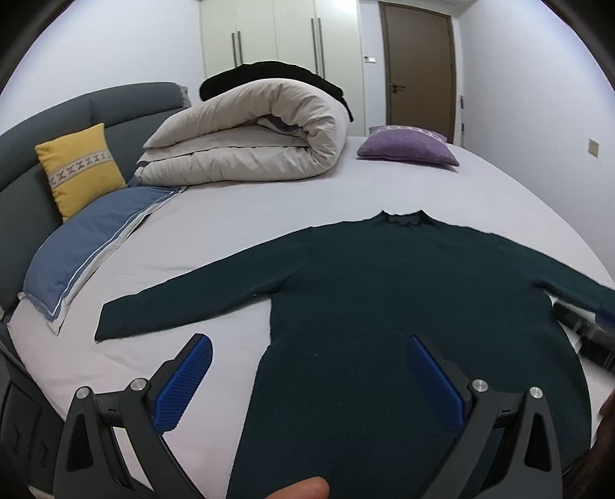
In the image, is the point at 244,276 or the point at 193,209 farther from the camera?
the point at 193,209

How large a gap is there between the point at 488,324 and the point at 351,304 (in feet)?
0.635

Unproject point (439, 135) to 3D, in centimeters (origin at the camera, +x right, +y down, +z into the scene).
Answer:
(65.6, -65.2, 90.7)

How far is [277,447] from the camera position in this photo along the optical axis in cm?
17.3

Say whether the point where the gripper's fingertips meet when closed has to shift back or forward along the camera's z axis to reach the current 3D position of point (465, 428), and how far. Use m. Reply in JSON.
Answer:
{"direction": "back", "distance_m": 0.083}

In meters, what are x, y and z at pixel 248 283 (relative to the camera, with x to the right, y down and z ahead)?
(-0.089, 0.027, 0.349)

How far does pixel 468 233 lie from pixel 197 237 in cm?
59.7

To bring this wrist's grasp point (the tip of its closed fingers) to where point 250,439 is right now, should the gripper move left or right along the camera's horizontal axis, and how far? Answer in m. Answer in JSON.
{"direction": "left", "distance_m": 0.055}

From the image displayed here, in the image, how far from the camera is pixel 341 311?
0.973 feet

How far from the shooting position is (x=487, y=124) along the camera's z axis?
1.535 meters

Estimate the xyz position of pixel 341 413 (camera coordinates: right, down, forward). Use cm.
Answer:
(3.4, 14.3, 19.7)

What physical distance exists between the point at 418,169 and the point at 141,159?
3.766ft

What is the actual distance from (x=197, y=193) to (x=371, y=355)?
0.768m

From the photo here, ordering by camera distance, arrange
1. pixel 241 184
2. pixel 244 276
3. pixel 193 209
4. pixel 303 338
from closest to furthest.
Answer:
pixel 303 338 → pixel 244 276 → pixel 193 209 → pixel 241 184

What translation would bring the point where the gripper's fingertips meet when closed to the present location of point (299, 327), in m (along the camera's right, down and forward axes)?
(-0.010, 0.040, 0.154)

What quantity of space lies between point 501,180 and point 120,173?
1.687m

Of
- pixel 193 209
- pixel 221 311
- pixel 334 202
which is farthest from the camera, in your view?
pixel 193 209

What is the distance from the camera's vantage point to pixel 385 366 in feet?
0.753

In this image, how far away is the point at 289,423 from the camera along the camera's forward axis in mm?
193

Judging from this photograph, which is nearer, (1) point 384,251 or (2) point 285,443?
(2) point 285,443

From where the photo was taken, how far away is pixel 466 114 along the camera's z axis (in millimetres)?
1878

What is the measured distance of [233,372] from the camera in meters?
0.249

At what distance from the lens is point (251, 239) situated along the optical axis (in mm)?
470

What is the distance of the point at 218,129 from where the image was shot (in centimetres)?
70.5

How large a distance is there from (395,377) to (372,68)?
2930 millimetres

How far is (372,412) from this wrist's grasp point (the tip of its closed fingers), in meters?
0.138
